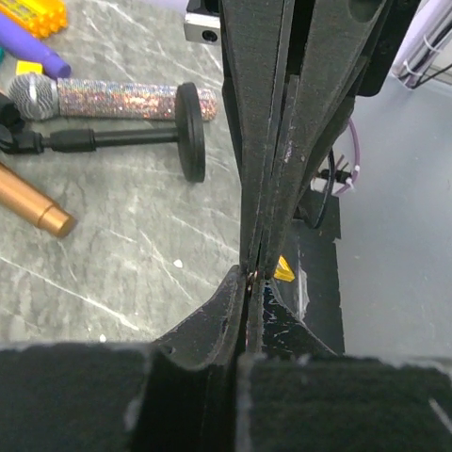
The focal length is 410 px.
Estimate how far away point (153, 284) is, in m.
0.42
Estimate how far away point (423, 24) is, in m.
0.69
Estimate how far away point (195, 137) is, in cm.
40.8
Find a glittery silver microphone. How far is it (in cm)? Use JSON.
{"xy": [45, 98], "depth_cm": 43.5}
